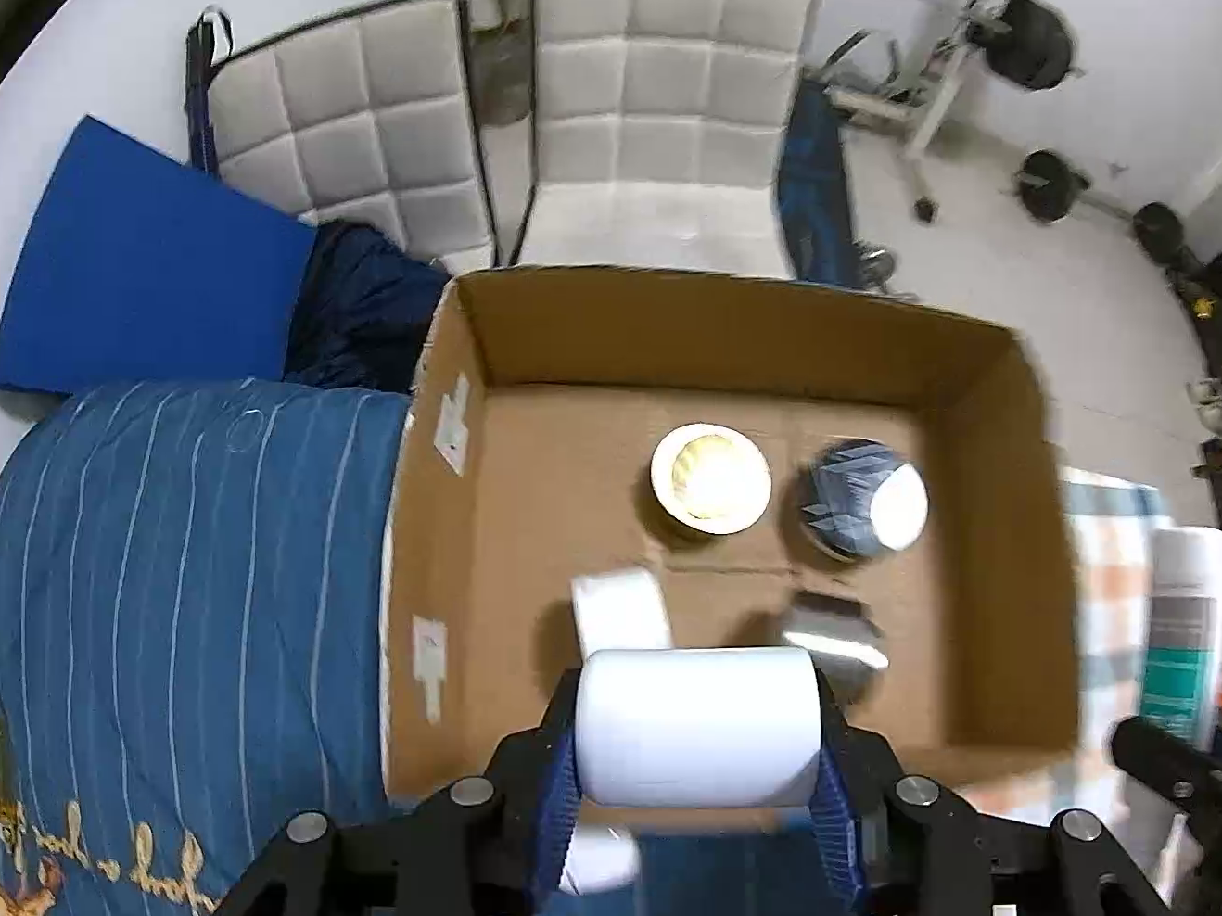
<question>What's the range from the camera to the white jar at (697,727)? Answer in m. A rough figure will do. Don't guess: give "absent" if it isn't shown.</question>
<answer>0.09 meters</answer>
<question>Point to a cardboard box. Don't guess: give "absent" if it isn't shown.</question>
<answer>(1010,553)</answer>
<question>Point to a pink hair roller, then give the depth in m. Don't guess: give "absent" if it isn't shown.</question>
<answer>absent</answer>
